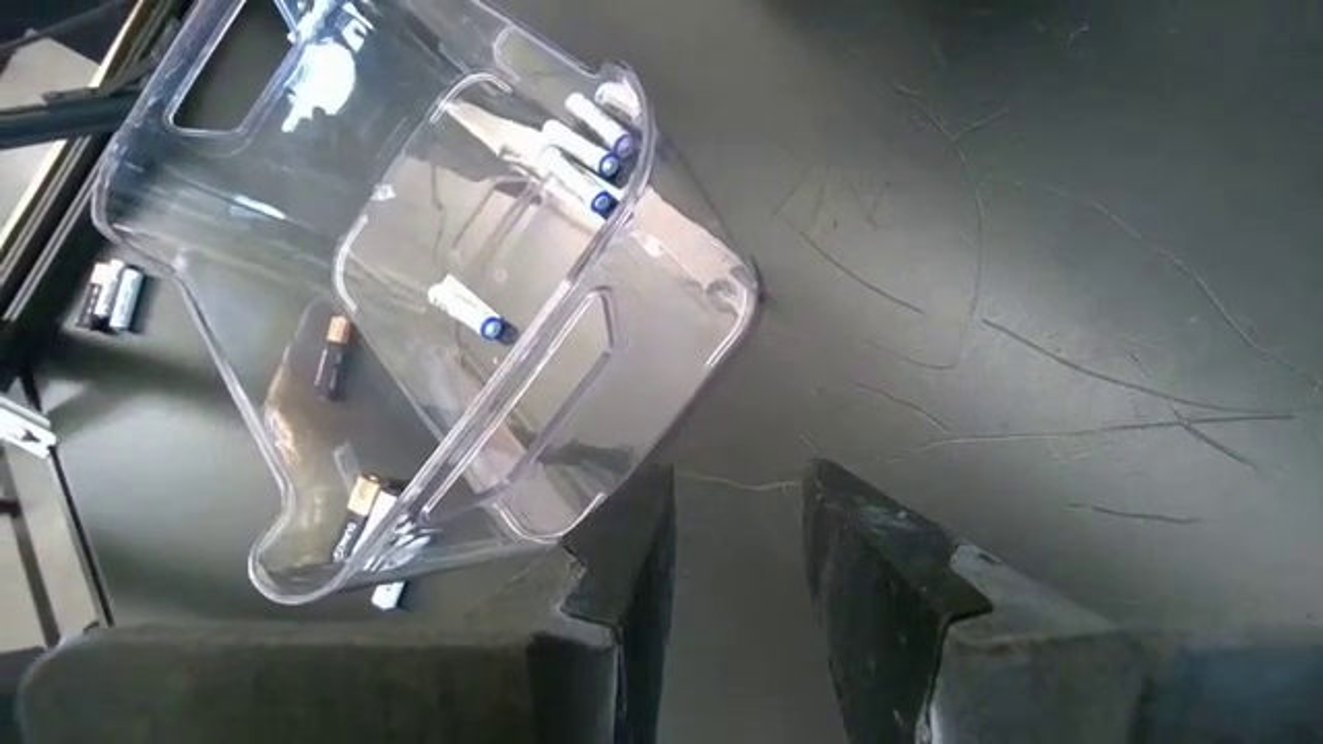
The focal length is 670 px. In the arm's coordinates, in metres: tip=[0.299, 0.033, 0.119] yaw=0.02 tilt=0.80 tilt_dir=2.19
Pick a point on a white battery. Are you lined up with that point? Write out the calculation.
White battery: at (608, 131)
Where the gripper would land if lowered vertically: (895, 530)
Gap right in the image: about -0.104 m
Gap up in the image: about 0.171 m
Image right, in the arm's axes = (cos(yaw), sin(yaw)) = (cos(0.02), sin(0.02)) = (1.000, 0.020)
Image up, in the arm's axes = (-sin(yaw), cos(yaw)) = (-0.020, 1.000)
Move = gap right * image right + gap up * image up = -0.104 * (1.000, 0.020) + 0.171 * (-0.020, 1.000) = (-0.107, 0.169) m
Goal = tip + move = (0.299, 0.033) + (-0.107, 0.169) = (0.192, 0.202) m
Length of the move = sqrt((-0.107)^2 + 0.169^2) = 0.200 m
Lined up (within 0.02 m)? 0.200 >= 0.02, so no
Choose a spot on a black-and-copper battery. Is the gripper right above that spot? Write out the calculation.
Black-and-copper battery: at (327, 379)
Where the gripper would land if lowered vertically: (895, 530)
Gap right in the image: about -0.271 m
Gap up in the image: about 0.080 m
Image right, in the arm's axes = (cos(yaw), sin(yaw)) = (cos(0.02), sin(0.02)) = (1.000, 0.020)
Image up, in the arm's axes = (-sin(yaw), cos(yaw)) = (-0.020, 1.000)
Move = gap right * image right + gap up * image up = -0.271 * (1.000, 0.020) + 0.080 * (-0.020, 1.000) = (-0.273, 0.075) m
Goal = tip + move = (0.299, 0.033) + (-0.273, 0.075) = (0.026, 0.108) m
Length of the move = sqrt((-0.273)^2 + 0.075^2) = 0.283 m
Lined up (within 0.02 m)? 0.283 >= 0.02, so no
